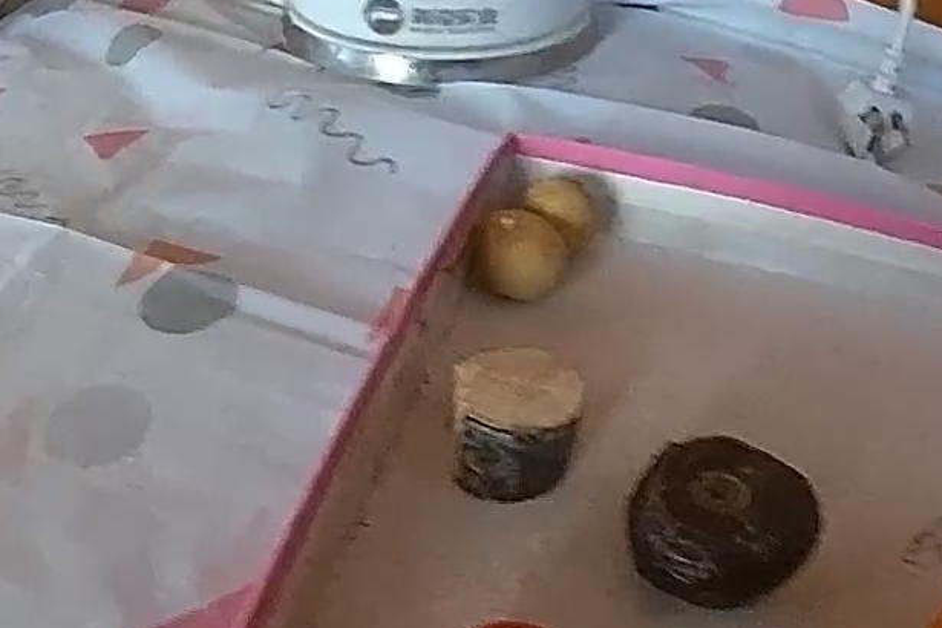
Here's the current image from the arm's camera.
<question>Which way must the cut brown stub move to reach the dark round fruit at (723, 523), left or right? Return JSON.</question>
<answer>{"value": "right"}</answer>
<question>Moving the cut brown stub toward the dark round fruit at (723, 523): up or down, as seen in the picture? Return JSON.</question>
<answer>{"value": "down"}</answer>
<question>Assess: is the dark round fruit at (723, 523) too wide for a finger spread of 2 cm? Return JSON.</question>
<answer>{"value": true}</answer>
